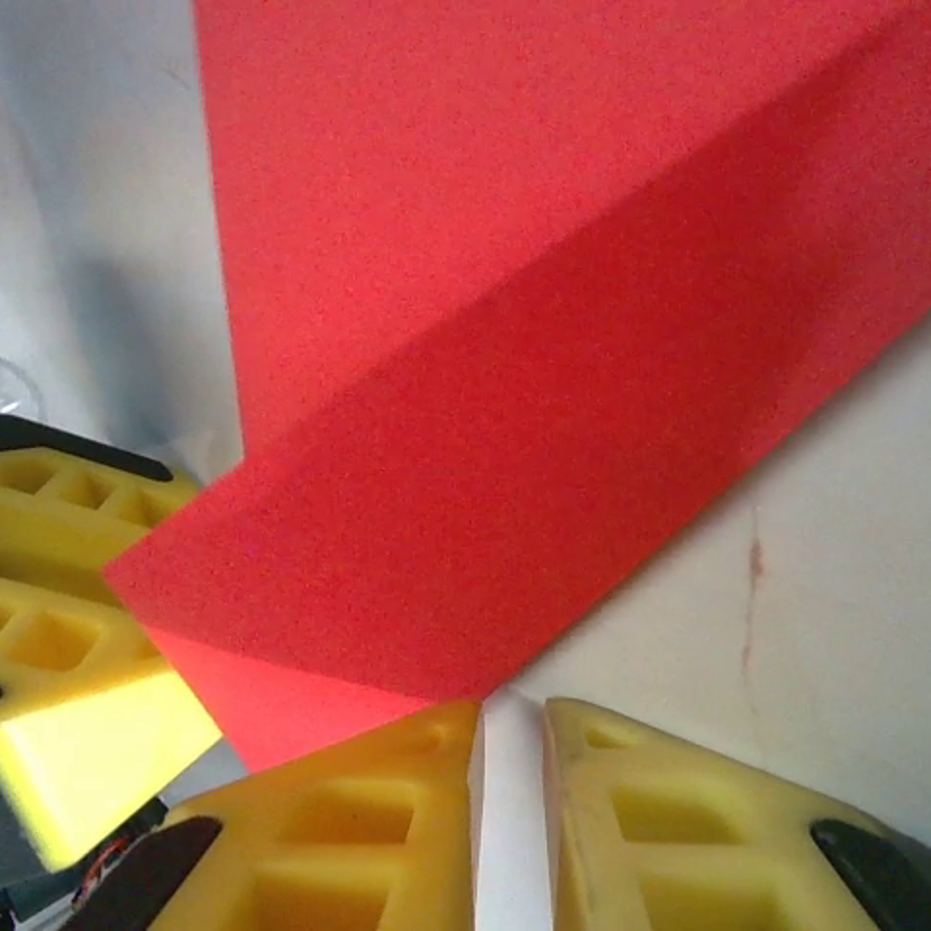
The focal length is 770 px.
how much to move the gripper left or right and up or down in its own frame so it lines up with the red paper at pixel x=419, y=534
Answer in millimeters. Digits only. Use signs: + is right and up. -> [-11, 26]
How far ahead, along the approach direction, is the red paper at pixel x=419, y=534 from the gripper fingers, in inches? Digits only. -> 0.2
